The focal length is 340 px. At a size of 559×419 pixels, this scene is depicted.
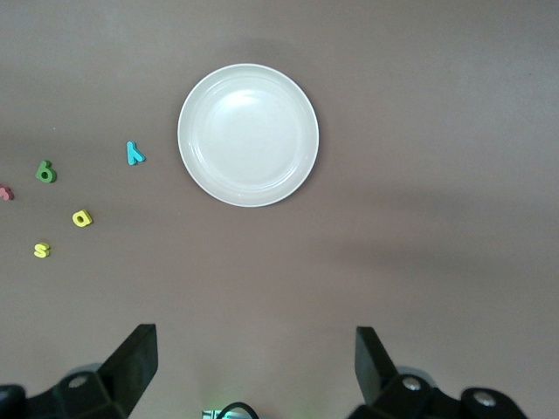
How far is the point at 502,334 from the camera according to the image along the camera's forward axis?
57.7cm

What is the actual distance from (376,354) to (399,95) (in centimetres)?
43.1

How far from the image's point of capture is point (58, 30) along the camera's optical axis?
466 mm

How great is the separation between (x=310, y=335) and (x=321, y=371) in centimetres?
8.2

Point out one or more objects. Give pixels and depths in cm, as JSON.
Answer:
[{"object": "beige plate", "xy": [248, 134], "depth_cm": 49.3}, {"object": "dark green letter", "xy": [45, 171], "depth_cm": 52.0}]

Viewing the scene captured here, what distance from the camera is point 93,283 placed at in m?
0.587

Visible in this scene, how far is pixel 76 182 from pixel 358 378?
54.1 centimetres

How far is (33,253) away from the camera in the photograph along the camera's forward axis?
0.574 meters

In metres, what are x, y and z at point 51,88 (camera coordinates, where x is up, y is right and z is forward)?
(0.179, -0.338, 0.490)

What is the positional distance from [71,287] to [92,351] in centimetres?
13.7

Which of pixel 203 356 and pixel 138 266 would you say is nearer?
pixel 138 266

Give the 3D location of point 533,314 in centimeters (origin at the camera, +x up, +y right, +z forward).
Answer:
(-17.5, 42.3, 56.4)

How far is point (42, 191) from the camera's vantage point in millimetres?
538

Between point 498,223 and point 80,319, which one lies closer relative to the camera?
point 498,223

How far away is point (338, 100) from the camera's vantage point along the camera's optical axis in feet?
1.568

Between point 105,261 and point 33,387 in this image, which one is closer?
point 105,261

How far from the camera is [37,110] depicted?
50.0 cm

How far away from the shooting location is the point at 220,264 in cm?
56.3
